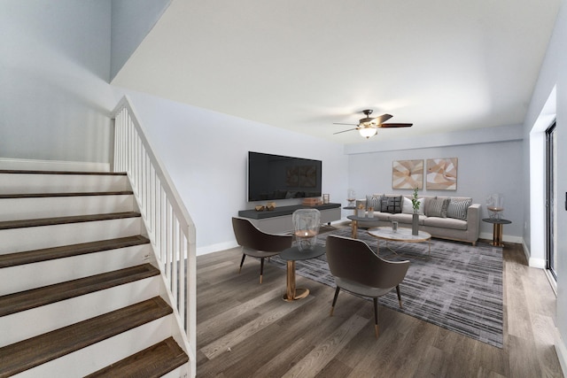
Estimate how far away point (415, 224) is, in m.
3.791
